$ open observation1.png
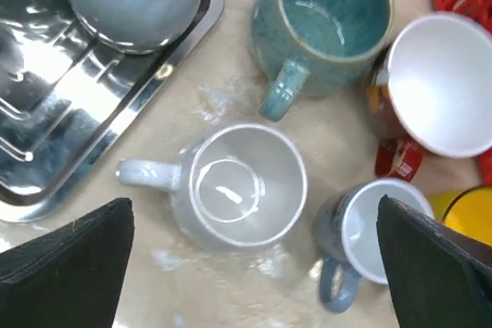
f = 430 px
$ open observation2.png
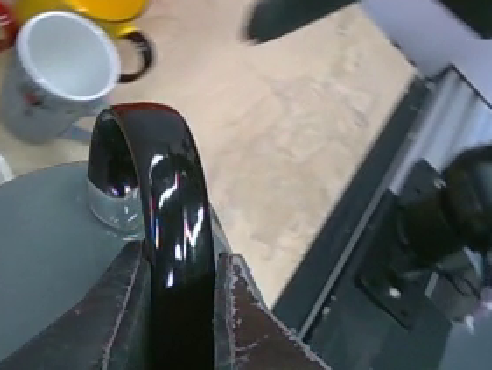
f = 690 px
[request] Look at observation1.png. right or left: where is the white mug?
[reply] Right.
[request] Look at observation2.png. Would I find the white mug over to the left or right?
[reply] Left.
